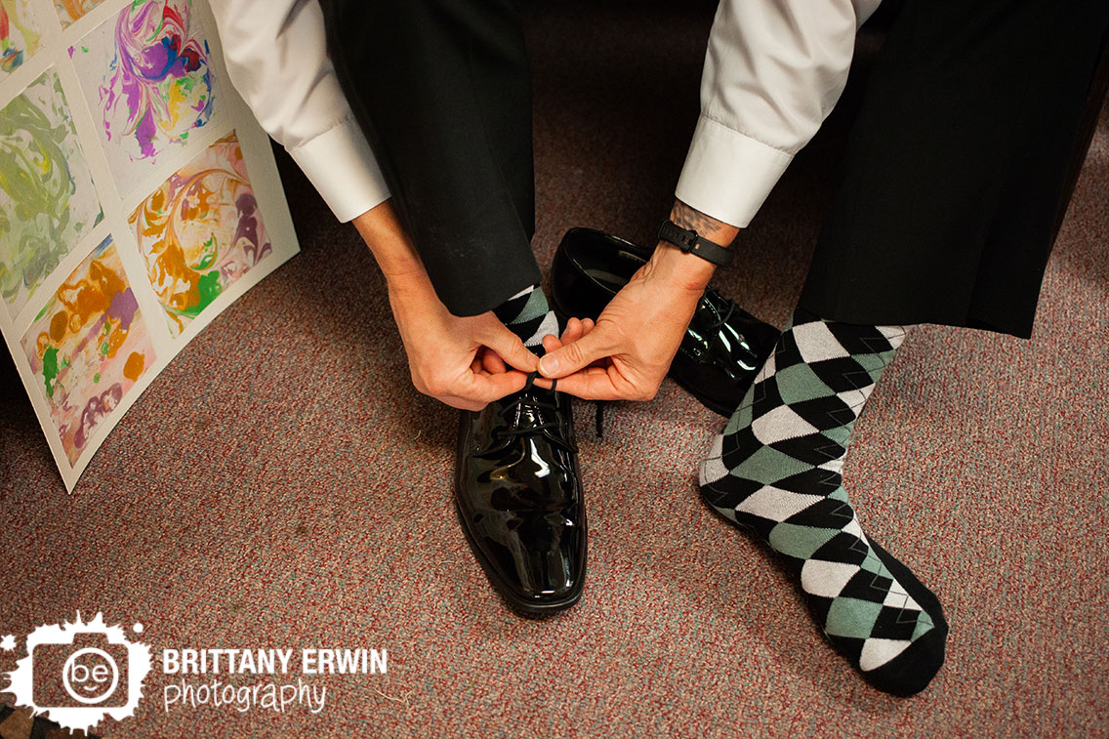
* **width of the argyle sock at (814, 502) in scene:** 10 cm
* **the black patent leather dress shoe at (523, 498) aperture needed:** 10 cm
* **width of the white shirt cuff at (728, 173) in scene:** 7 cm
* **depth reading for the black patent leather dress shoe at (523, 498):** 99 cm
* **the marbled paint artwork at (89, 347) real-world length:** 19 cm
